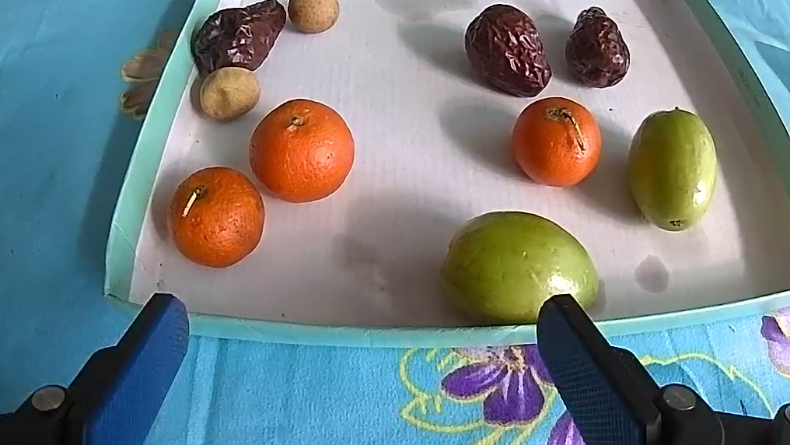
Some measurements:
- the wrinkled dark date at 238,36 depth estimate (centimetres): 20.1
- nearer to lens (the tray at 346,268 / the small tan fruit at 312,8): tray
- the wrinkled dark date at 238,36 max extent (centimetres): 4.3
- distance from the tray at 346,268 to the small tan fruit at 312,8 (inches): 5.1
